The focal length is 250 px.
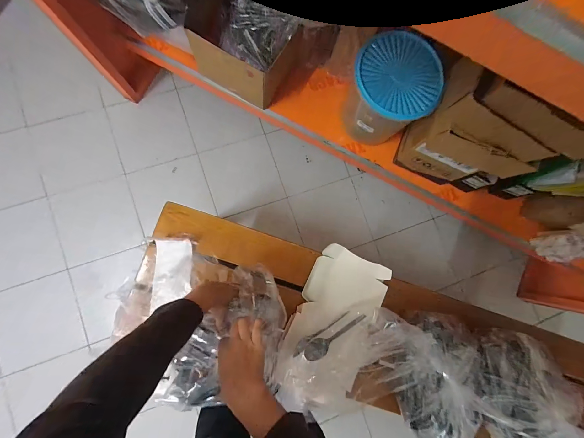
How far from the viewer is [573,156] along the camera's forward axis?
56.9 centimetres

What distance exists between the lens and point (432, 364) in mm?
486

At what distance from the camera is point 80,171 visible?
105.1cm

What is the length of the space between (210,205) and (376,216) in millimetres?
741

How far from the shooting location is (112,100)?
3.488ft

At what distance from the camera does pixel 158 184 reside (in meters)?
1.050

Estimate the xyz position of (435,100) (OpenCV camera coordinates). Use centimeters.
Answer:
(41.8, -34.3, 72.4)

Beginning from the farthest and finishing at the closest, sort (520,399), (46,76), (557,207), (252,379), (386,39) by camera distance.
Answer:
(46,76)
(557,207)
(386,39)
(520,399)
(252,379)

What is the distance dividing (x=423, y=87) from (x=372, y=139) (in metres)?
0.260

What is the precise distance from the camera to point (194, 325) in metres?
0.385

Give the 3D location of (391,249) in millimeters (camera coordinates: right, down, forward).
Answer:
(463, 144, 1164)

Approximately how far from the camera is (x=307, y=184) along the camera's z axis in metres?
1.171

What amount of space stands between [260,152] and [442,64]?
72.2cm

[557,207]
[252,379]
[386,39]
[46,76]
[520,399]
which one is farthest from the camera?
[46,76]

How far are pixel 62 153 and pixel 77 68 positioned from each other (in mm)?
349

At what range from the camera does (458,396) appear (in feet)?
1.580

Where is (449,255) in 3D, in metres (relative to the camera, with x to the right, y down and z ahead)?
(0.720, 0.170, 1.141)

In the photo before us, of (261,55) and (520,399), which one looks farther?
(261,55)

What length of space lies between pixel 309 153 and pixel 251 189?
0.308 metres

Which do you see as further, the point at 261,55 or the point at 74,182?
the point at 74,182

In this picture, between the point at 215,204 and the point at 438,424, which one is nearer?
the point at 438,424

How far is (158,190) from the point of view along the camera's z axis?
104.8 centimetres

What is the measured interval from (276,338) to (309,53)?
905mm
